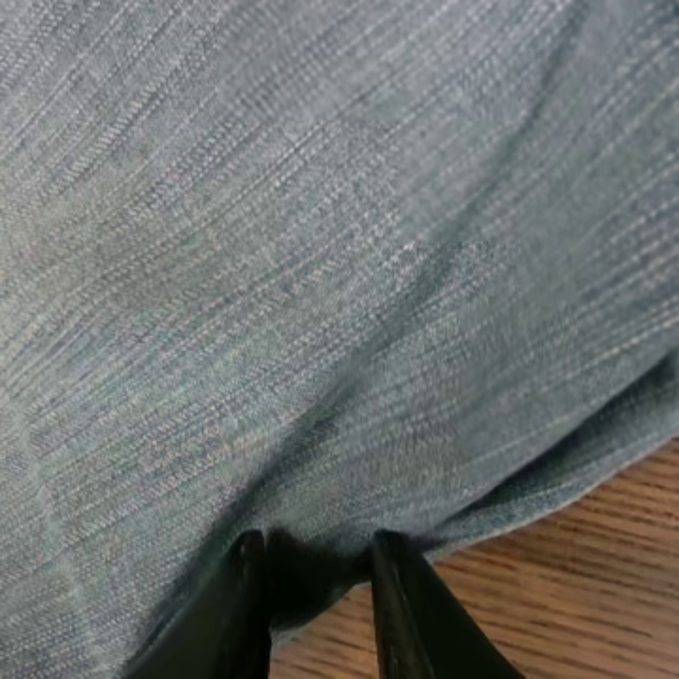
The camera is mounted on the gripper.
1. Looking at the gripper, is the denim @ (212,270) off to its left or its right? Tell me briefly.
From what I can see, left.
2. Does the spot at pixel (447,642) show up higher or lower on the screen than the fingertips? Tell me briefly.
The spot at pixel (447,642) is lower in the image.
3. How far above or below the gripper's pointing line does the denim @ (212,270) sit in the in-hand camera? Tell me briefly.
Looks like 3.7 centimetres up.
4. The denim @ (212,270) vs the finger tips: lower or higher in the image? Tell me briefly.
The denim @ (212,270) is higher in the image.
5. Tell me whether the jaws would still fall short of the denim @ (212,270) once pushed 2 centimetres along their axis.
Yes.
